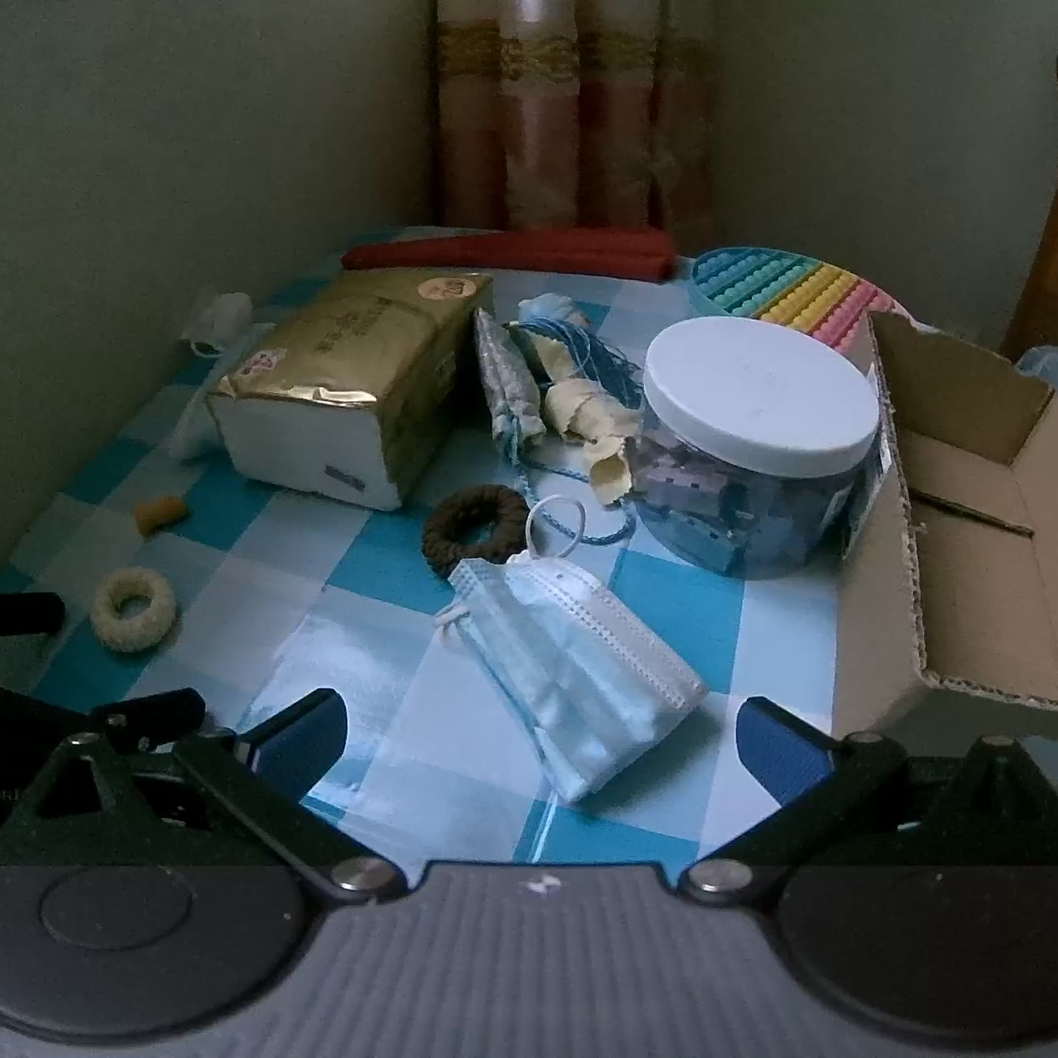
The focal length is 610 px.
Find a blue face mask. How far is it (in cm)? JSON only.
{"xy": [574, 652], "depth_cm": 18.3}
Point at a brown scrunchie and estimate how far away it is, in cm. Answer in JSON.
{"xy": [478, 527], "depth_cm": 25.2}
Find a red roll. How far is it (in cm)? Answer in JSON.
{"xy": [517, 249], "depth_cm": 43.6}
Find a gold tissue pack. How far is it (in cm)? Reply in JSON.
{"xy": [346, 391], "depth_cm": 22.3}
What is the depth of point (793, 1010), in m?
0.039
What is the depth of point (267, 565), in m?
0.241
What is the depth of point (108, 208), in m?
0.248
